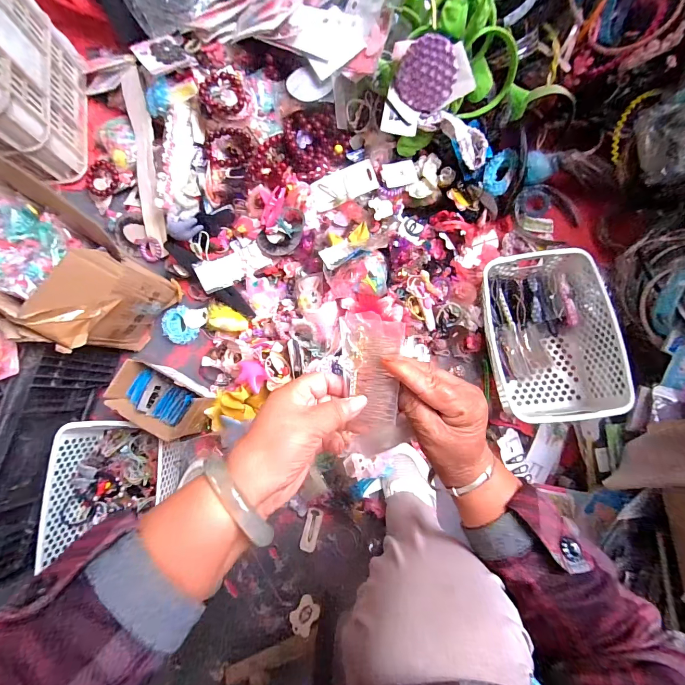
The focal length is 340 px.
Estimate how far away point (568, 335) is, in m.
0.566
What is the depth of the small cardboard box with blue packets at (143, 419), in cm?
60.3
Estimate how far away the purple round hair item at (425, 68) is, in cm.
55.8
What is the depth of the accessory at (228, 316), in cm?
68.0
